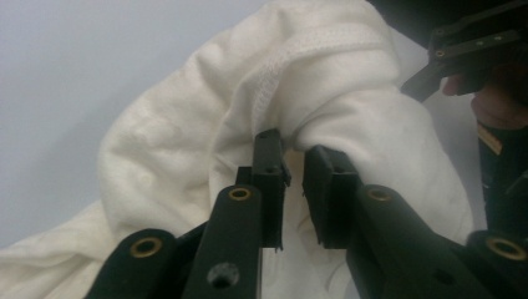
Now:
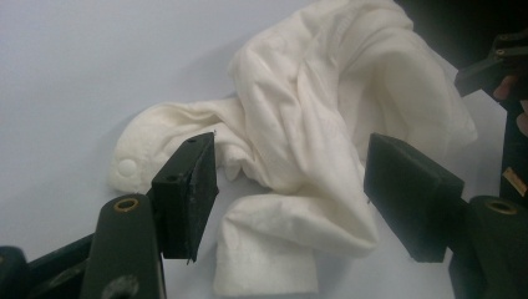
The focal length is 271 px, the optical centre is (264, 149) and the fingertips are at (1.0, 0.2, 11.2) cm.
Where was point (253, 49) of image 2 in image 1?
[117, 150]
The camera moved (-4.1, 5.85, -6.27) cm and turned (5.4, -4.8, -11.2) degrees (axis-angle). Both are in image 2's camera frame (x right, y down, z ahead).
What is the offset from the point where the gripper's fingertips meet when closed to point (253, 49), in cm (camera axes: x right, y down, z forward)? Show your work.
In image 1: (117, 150)
Lens distortion: small
Without the rotation = (117, 150) rotated by (-5.4, 4.8, 11.2) degrees = (145, 150)
Disparity in x = 145 - 253 = -108 px
Pixels from centre = 145 - 264 = -119 px
Depth = (focal length * move right - pixels from centre * move ahead) / disparity = (271 * (-4.1) - (-119) * (-6.27)) / (-108) = (-1111.1 - 746.13) / (-108) = -1857.23 / (-108) = 17.2 cm
Right of the camera = (x - centre x) * depth / focal length = (253 - 264) * 17.2 / 271 = -0.7 cm
Down from the camera = (y - centre y) * depth / focal length = (49 - 149) * 17.2 / 271 = -6.3 cm
From the fingertips = (right, down, depth) - fingertips = (-0.7, -6.3, 17.2) - (1.0, 0.2, 11.2) = (-1.7, -6.5, 6.0) cm
Would the fingertips close on that exact spot? no
